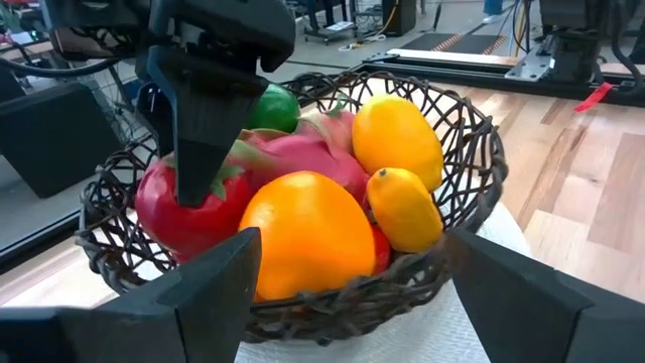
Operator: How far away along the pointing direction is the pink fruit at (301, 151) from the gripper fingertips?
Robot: 14.5 centimeters
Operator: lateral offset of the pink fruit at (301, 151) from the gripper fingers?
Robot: 2.9 centimeters left
